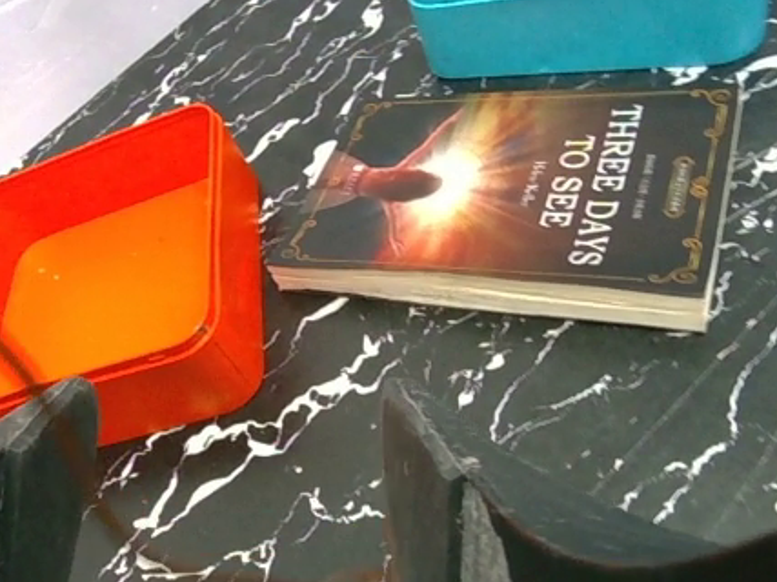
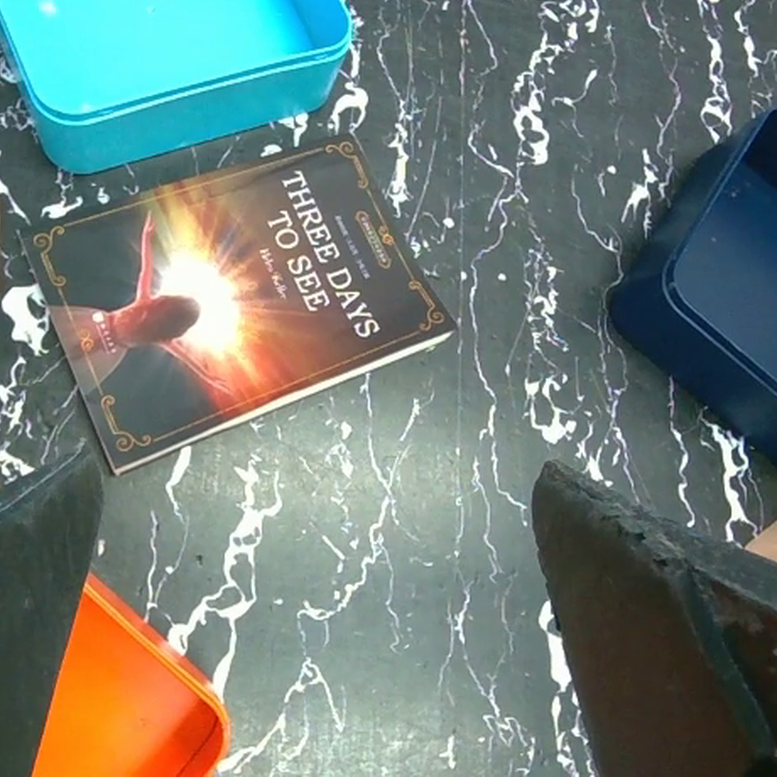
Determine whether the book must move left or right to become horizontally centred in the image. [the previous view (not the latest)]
Left
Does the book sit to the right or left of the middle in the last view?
Left
